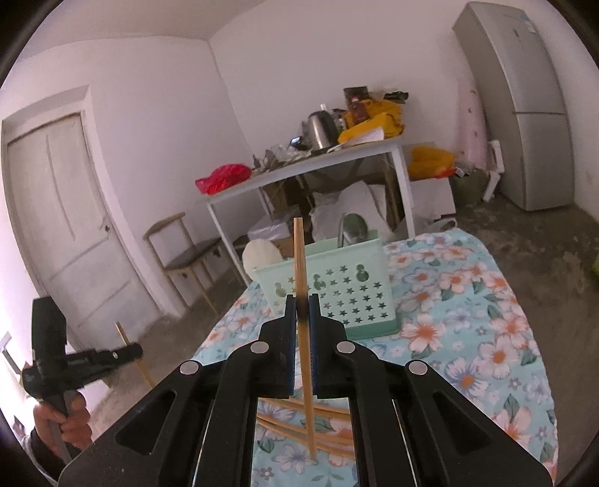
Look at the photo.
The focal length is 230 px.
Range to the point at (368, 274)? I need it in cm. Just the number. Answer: 27.8
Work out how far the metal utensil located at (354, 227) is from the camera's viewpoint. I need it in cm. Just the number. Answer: 29.5
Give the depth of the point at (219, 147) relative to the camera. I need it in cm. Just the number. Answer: 208.0
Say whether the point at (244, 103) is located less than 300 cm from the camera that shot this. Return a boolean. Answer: true
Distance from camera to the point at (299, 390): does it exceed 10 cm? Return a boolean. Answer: true
